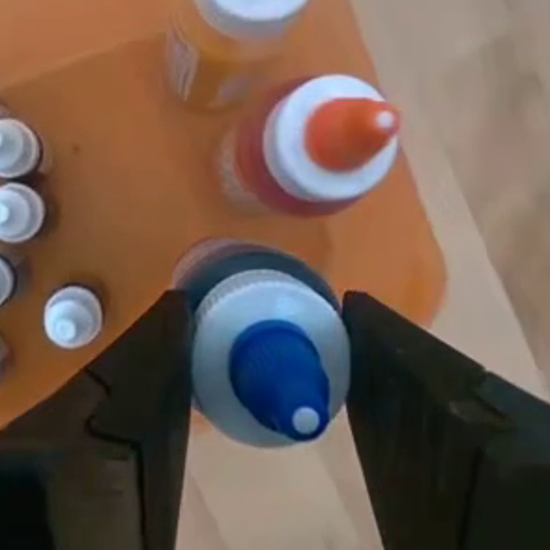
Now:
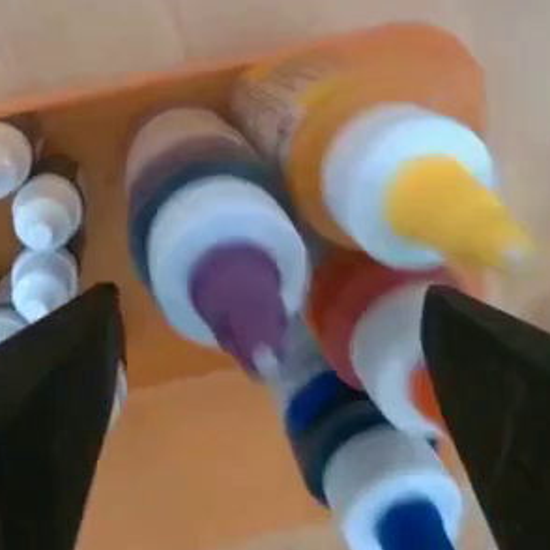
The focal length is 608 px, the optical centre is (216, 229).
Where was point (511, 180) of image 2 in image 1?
[440, 101]
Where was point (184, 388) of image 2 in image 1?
hidden
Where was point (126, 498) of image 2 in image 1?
hidden
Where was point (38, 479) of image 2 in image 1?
on the gripper
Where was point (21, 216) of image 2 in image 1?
out of view
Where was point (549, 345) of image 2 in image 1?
on the gripper
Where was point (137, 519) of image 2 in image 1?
hidden
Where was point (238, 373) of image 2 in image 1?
hidden
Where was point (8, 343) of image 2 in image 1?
on the gripper
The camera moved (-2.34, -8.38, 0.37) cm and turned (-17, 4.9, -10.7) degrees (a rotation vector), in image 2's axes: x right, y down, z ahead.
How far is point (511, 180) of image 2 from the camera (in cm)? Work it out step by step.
In image 1: (440, 101)
Lens distortion: small
With the camera's turn undone = (440, 101) rotated by (17, -4.9, 10.7) degrees = (441, -53)
Shift in y = -53 - 180 = -233 px
Pixels from centre = -53 - 229 = -282 px
Depth = (focal length * move down - pixels from centre * move ahead) / shift = (608 * (-8.38) - (-282) * 0.37) / (-233) = (-5095.04 - (-104.34)) / (-233) = -4990.7 / (-233) = 21.4 cm
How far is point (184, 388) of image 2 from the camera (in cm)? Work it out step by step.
In image 1: hidden, so can't triangulate
Depth ~ 22.3 cm
